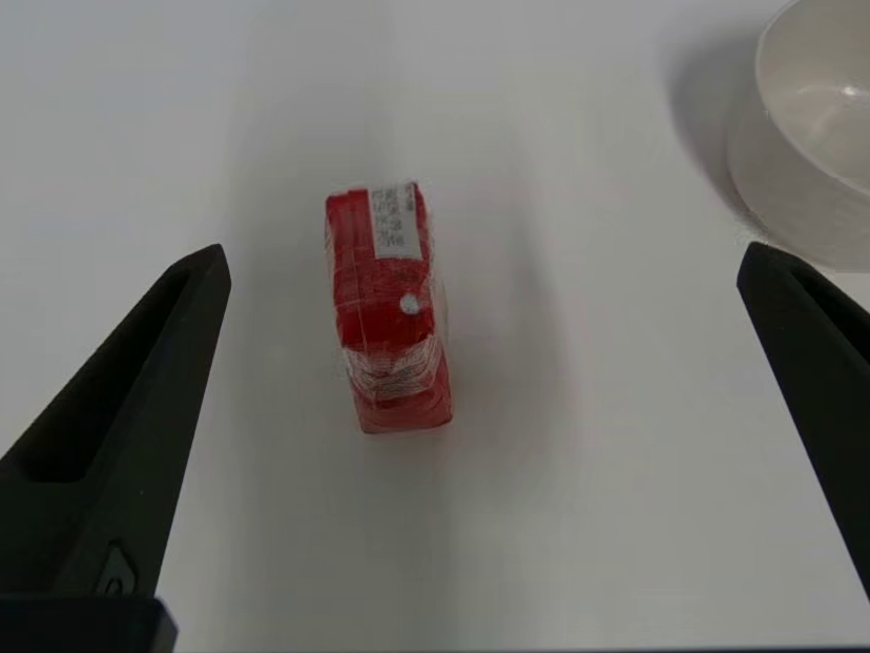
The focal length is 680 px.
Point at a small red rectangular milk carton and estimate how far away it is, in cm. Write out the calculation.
Position in the image: (377, 232)
Opposite edges: (337, 315), (439, 302)
Apparent span = √((439 − 337)² + (315 − 302)²) = 103 px
Real span ≈ 2.7 cm
Depth = focal length × real span / apparent span = 680 × 2.7 / 103 = 17.8 cm
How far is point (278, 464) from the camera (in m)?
0.244
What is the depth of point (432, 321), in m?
0.178
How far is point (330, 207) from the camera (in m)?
0.192
